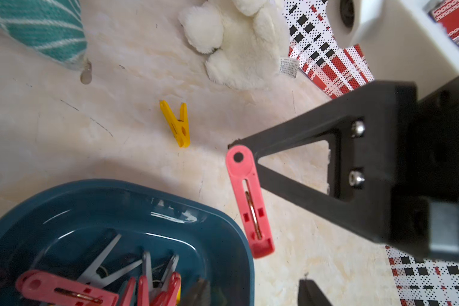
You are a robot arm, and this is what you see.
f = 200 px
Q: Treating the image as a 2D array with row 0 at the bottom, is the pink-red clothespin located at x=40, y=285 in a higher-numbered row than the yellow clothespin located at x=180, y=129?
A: no
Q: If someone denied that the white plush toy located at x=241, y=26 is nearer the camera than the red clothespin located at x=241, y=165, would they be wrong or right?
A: right
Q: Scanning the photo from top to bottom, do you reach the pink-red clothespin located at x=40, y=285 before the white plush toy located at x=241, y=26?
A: no
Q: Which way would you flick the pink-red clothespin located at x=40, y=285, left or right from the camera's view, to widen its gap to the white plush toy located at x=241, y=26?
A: left
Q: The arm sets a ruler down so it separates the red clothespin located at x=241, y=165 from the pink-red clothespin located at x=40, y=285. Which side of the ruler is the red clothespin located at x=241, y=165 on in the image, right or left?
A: right
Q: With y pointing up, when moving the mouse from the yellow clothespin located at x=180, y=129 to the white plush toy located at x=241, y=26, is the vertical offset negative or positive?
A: positive
